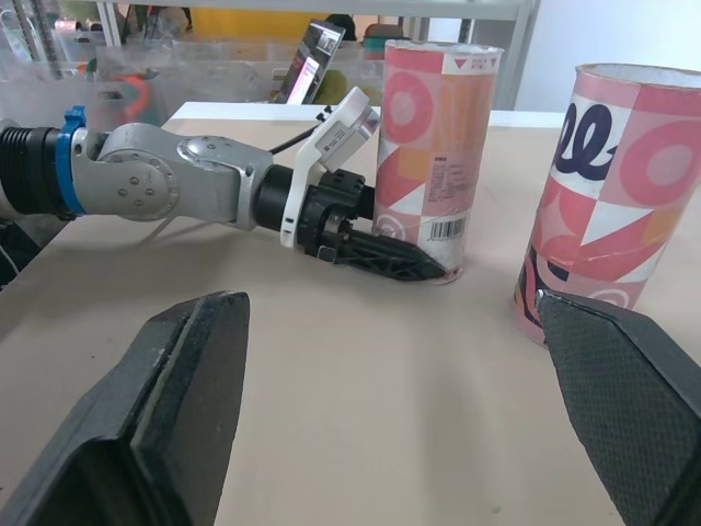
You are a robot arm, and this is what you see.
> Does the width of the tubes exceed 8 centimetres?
No
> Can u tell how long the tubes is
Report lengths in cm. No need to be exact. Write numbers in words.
Twelve centimetres
